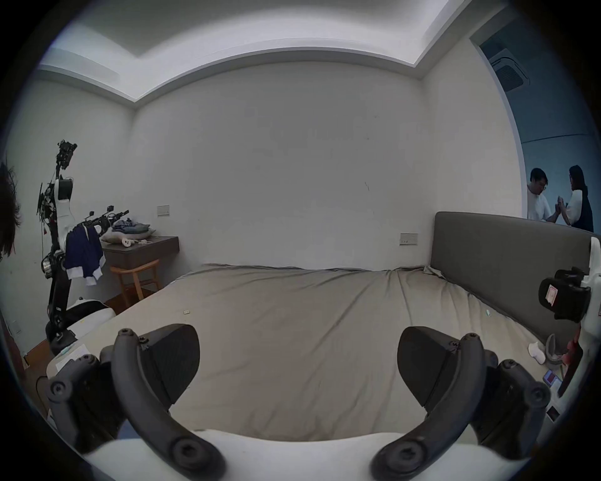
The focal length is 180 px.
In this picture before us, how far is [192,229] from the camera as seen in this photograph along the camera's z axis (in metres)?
1.369

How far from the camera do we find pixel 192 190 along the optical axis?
1310 millimetres

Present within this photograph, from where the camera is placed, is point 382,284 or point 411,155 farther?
point 411,155

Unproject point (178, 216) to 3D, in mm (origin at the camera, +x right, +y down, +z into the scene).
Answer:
(-1101, -221, 1356)

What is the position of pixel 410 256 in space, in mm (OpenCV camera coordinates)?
(919, 123, 1311)

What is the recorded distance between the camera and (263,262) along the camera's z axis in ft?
4.551

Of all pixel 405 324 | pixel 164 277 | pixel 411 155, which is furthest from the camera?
pixel 164 277

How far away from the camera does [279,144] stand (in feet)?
3.985

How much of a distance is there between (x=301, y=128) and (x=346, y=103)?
0.436m

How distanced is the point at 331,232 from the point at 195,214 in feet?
3.728

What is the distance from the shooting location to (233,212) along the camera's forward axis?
4.353 ft

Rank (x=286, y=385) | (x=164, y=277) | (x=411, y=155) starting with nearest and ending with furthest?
(x=286, y=385), (x=411, y=155), (x=164, y=277)

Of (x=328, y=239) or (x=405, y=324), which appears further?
(x=328, y=239)

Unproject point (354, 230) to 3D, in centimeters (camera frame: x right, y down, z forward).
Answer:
(40.6, -8.0, 130.4)

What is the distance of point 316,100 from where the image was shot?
3.690 ft

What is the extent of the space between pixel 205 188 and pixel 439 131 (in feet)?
6.966

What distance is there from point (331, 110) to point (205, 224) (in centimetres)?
138.8

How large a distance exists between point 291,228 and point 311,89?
1173mm

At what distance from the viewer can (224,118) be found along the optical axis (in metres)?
1.185

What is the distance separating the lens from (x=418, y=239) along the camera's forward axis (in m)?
1.280

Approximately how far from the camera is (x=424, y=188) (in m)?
1.197

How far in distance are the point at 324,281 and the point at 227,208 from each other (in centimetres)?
92.8

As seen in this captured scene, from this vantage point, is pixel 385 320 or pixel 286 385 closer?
pixel 286 385
